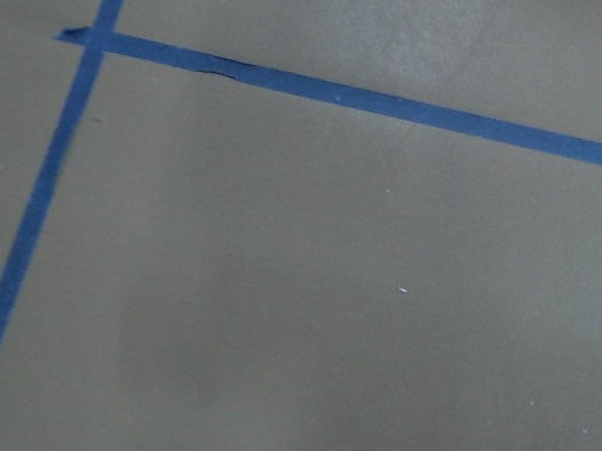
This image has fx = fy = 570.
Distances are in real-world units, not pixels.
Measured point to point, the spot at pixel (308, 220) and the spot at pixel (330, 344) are 2.0 inches apart.
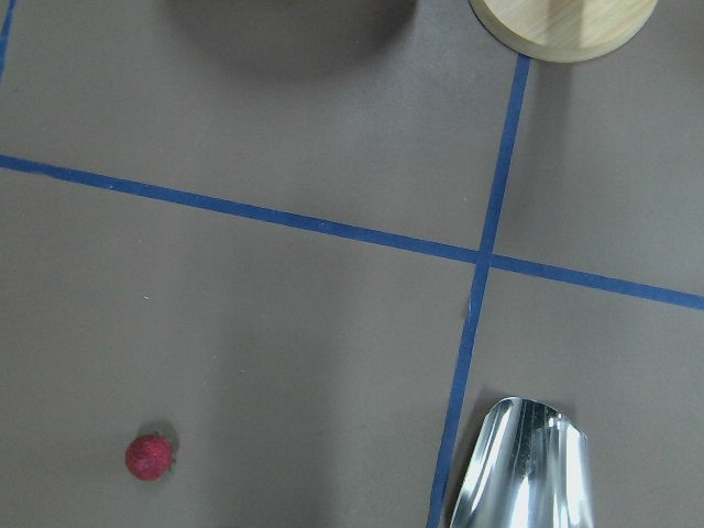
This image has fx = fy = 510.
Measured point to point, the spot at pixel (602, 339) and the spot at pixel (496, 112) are 7.3 inches apart.
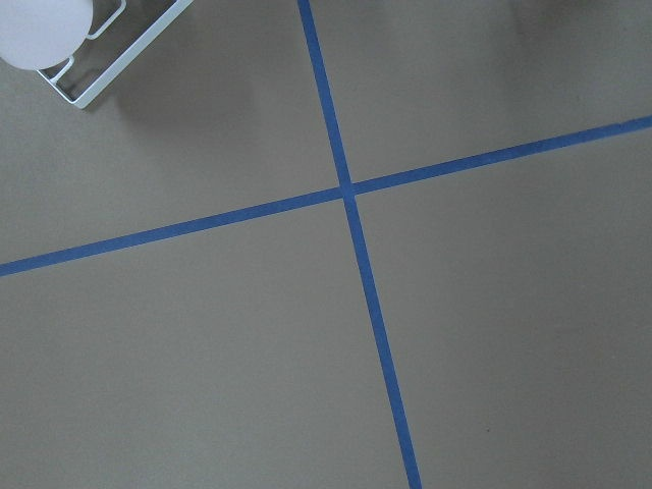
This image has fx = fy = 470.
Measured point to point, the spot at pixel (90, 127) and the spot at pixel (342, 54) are 8.7 inches apart.
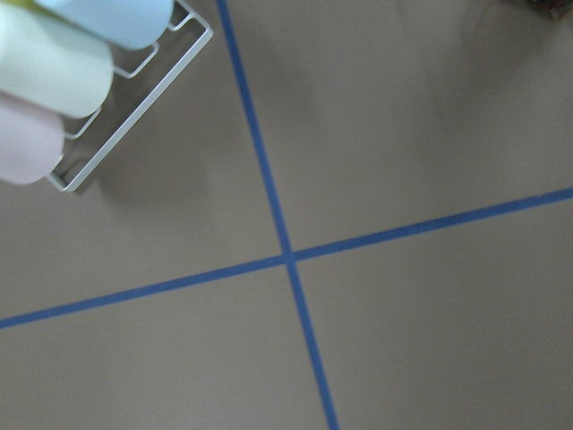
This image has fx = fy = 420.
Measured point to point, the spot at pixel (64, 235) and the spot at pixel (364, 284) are 12.3 inches apart.
